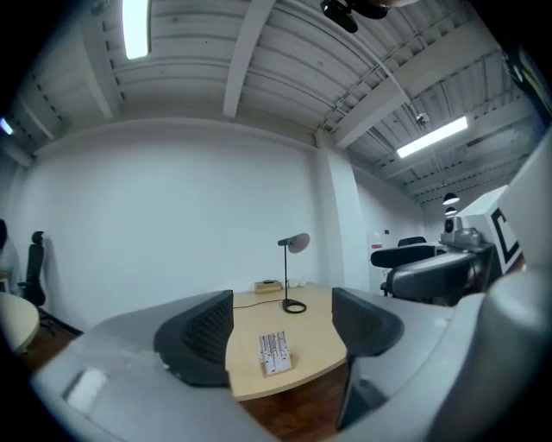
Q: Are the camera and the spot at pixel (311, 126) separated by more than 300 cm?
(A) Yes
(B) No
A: B
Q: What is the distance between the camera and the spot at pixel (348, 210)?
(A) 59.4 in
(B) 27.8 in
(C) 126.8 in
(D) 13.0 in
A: A
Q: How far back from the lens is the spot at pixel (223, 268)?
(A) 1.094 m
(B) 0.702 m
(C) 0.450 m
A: A
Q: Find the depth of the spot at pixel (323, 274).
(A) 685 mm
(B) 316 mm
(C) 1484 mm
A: C
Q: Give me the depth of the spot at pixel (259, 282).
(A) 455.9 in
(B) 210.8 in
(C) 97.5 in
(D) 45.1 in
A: D
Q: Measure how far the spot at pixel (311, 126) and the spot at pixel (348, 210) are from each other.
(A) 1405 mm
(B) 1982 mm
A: A
